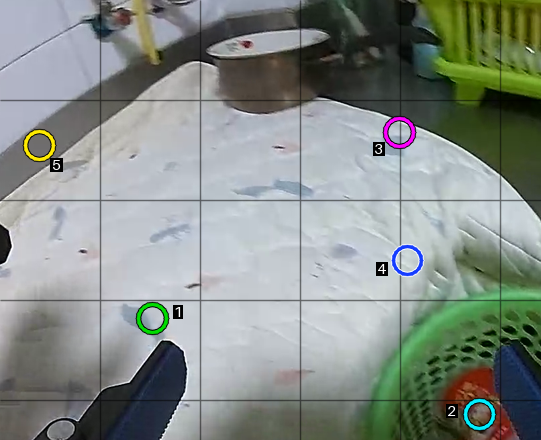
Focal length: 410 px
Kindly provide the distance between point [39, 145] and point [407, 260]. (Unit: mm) 525 millimetres
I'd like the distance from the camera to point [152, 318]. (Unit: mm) 349 millimetres
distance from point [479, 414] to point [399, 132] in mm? 331 millimetres
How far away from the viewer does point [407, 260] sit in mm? 325 millimetres
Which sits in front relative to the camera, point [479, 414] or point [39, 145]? point [479, 414]
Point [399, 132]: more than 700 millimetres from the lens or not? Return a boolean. false
